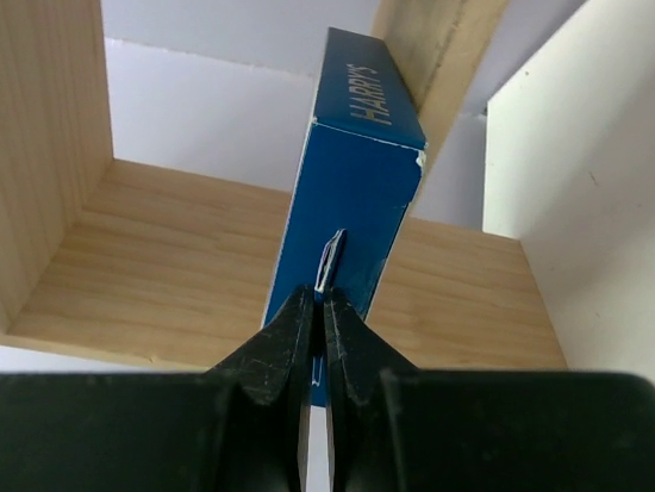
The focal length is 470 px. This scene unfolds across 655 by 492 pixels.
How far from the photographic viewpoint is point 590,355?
362mm

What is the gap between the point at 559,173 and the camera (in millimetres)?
442

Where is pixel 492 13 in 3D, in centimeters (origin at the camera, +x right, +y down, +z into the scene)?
(5.4, -7.6, 15.1)

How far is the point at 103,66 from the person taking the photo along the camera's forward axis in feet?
1.19

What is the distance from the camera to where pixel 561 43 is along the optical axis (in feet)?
1.56

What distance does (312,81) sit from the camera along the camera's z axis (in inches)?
24.69

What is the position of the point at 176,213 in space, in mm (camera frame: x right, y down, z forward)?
(-130, -28, 401)

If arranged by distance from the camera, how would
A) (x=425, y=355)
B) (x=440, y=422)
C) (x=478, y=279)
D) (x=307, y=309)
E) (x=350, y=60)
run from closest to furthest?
1. (x=440, y=422)
2. (x=307, y=309)
3. (x=350, y=60)
4. (x=425, y=355)
5. (x=478, y=279)

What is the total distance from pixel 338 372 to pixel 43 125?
29.2cm

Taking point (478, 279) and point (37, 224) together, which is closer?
point (37, 224)

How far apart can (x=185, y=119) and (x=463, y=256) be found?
374mm

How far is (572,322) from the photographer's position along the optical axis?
38.8cm

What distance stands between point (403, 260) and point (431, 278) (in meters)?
0.03

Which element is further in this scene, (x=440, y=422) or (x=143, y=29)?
(x=143, y=29)

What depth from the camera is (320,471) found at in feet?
1.69

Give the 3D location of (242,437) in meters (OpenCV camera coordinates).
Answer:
(-0.008, 0.019, 0.046)

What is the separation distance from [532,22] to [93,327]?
52.0cm

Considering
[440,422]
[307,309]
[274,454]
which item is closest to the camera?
[440,422]

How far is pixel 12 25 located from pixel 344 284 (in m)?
0.23

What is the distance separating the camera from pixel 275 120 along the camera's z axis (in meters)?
0.60

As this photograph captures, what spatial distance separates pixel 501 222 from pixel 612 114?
175 mm

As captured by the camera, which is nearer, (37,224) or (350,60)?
(350,60)

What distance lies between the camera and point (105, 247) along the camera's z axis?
0.36 meters
